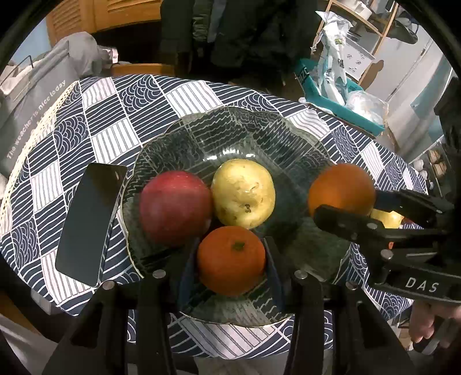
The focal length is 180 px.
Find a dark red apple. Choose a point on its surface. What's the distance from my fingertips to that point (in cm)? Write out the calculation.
Where the fingertips would meet: at (228, 240), depth ≈ 13.1 cm
Dark red apple: at (175, 202), depth ≈ 13.0 cm
Ahead = object depth - fingertip depth = 13.0 - 13.1 = -0.1 cm
Right of the fingertips ≈ -4.1 cm
Down from the fingertips ≈ -2.9 cm
Distance = √(ahead² + right² + down²) = √((-0.1)² + (-4.1)² + (-2.9)²) = 5.0 cm
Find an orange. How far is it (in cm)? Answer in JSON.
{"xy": [231, 255], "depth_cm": 9.2}
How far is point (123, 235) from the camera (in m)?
0.17
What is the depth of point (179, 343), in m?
0.12
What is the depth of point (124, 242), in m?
0.17
